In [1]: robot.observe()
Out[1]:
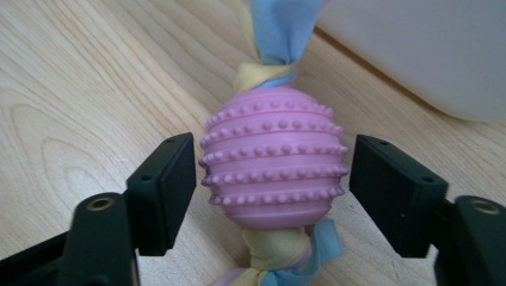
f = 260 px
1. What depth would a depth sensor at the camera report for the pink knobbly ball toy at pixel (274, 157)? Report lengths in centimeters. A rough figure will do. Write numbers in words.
seven centimetres
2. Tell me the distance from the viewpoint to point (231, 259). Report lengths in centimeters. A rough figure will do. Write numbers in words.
twelve centimetres
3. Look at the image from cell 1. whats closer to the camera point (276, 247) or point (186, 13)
point (276, 247)
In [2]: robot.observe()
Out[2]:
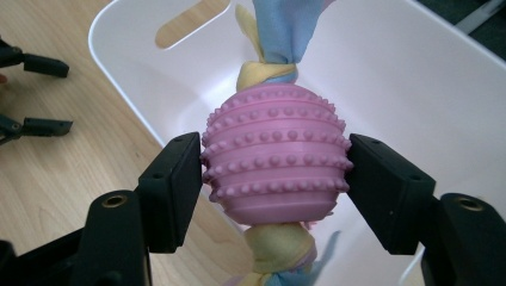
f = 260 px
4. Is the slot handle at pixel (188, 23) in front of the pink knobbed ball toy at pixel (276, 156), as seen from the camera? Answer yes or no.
no
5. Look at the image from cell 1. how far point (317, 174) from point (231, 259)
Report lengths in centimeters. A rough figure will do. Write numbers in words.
seven centimetres
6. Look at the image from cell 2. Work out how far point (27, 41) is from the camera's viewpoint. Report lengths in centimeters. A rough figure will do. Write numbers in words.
thirty-four centimetres
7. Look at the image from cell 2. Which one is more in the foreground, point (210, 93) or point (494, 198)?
point (494, 198)
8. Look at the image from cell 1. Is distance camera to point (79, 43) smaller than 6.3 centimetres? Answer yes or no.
no
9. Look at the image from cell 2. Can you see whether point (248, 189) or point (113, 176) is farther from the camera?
point (113, 176)
